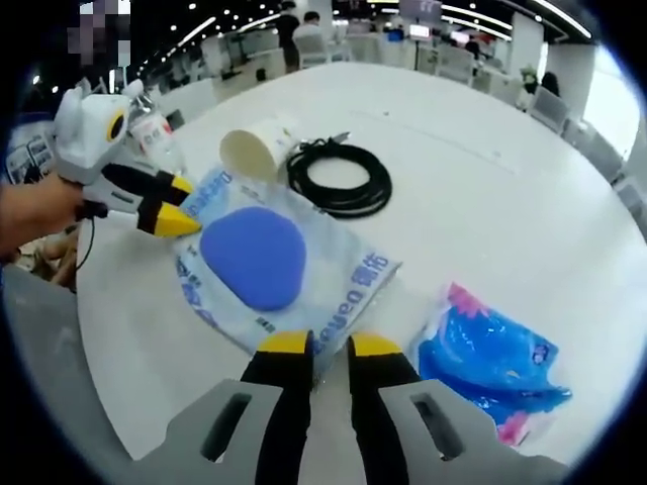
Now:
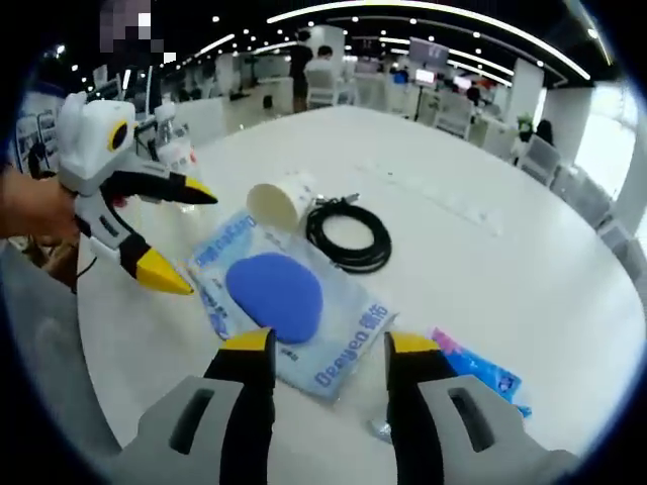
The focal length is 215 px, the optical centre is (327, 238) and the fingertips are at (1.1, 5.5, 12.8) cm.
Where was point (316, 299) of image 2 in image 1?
[299, 255]
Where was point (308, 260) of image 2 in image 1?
[290, 209]
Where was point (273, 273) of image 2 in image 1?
[250, 230]
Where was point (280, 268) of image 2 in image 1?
[258, 224]
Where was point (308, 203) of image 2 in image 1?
[288, 149]
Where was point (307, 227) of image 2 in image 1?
[290, 175]
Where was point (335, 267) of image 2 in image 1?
[319, 212]
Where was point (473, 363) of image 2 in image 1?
[503, 328]
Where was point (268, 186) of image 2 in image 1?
[240, 132]
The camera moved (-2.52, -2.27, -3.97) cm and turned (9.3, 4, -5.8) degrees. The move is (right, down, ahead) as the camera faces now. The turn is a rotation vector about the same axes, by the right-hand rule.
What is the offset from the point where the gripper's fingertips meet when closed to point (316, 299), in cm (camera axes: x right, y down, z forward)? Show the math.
In image 1: (299, 255)
Lens distortion: small
Without the rotation = (299, 255) rotated by (-9.3, -4, 5.8) degrees = (279, 287)
Shift in x = 279 - 316 = -37 px
Pixels from centre = 279 - 327 = -48 px
Depth = (focal length * move right - pixels from centre * move ahead) / shift = (215 * (-2.52) - (-48) * (-3.97)) / (-37) = (-541.8 - 190.56) / (-37) = -732.36 / (-37) = 19.8 cm
Right of the camera: about -1.0 cm
Down from the camera: about 5.8 cm
Offset = (right, down, depth) - fingertips = (-1.0, 5.8, 19.8) - (1.1, 5.5, 12.8) = (-2.1, 0.3, 7.0) cm
Is that point where the fingertips would close? no
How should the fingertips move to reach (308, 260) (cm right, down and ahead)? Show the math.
In image 1: (290, 209)
Lens distortion: small
Without the rotation = (290, 209) rotated by (-9.3, -4, 5.8) degrees = (276, 240)
Shift in x = 276 - 308 = -32 px
Pixels from centre = 276 - 327 = -51 px
Depth = (focal length * move right - pixels from centre * move ahead) / shift = (215 * (-2.52) - (-51) * (-3.97)) / (-32) = (-541.8 - 202.47) / (-32) = -744.27 / (-32) = 23.3 cm
Right of the camera = (x - centre x) * depth / focal length = (308 - 327) * 23.3 / 215 = -2.1 cm
Down from the camera = (y - centre y) * depth / focal length = (260 - 238) * 23.3 / 215 = 2.4 cm
Offset = (right, down, depth) - fingertips = (-2.1, 2.4, 23.3) - (1.1, 5.5, 12.8) = (-3.2, -3.1, 10.5) cm
Is that point where the fingertips would close? no
